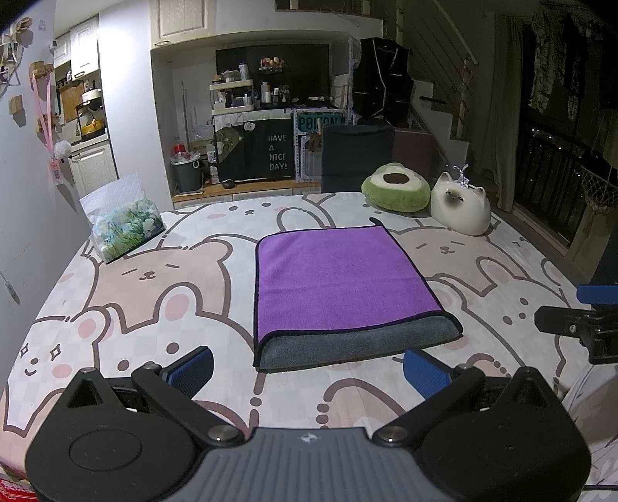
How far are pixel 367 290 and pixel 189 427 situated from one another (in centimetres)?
42.1

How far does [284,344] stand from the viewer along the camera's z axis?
35.7 cm

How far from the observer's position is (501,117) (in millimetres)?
2161

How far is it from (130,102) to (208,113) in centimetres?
74.4

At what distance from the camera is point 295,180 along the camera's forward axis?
2220 mm

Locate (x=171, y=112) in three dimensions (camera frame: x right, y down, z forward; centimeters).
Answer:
(-113.5, -140.6, 189.4)

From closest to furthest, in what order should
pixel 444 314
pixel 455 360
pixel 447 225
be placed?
pixel 455 360 < pixel 444 314 < pixel 447 225

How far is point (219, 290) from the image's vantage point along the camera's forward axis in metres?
0.47

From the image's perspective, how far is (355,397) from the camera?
1.049ft

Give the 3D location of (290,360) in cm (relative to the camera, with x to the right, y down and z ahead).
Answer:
(-2.2, 9.6, 34.7)

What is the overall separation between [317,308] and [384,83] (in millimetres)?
2037

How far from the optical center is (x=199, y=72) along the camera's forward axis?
181.1cm

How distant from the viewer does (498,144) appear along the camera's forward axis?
91.90 inches

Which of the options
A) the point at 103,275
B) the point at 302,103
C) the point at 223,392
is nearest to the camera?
the point at 223,392

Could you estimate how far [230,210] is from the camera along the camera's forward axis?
706 millimetres

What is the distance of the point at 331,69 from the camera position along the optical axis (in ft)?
6.44

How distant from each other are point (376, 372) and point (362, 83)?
2.08 m

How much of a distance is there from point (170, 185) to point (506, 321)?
2305mm

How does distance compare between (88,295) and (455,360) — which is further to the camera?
(88,295)

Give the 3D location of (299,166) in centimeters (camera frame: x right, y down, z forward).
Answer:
(-6.8, -90.5, 213.0)

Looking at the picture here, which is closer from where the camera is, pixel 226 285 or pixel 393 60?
pixel 226 285

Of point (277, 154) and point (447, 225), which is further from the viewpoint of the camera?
point (277, 154)

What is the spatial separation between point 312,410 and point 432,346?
7.54 inches
